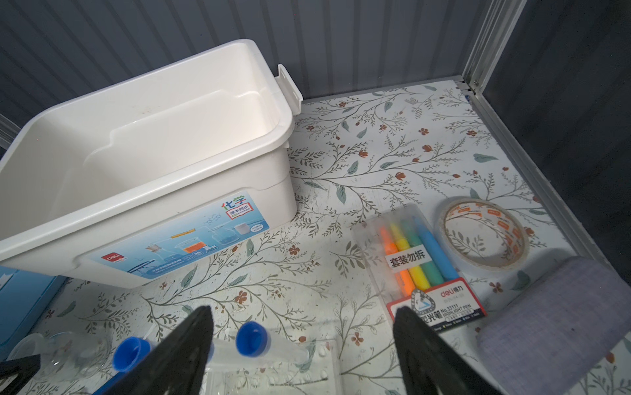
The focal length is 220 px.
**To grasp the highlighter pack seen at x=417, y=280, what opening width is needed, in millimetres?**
90

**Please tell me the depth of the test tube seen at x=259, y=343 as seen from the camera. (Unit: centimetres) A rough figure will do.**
12

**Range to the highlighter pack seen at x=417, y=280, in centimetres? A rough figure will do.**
25

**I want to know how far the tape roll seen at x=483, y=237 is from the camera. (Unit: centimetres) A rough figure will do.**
28

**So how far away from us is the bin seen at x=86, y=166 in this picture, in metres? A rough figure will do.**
0.34

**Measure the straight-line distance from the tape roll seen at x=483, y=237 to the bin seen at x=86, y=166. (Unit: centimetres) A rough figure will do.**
58

